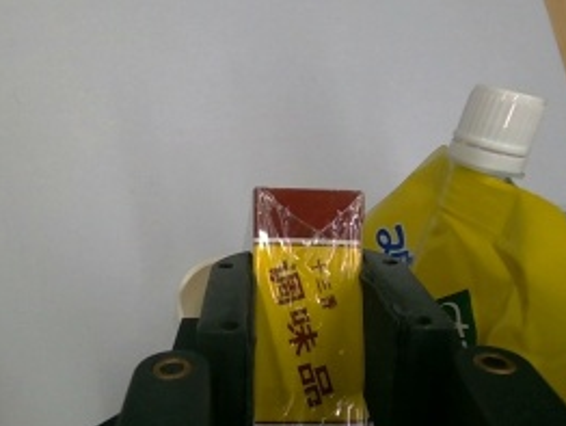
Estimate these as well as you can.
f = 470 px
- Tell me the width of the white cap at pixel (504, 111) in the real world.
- 1.8 cm, roughly.
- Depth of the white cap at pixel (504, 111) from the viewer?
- 12.1 cm or so.
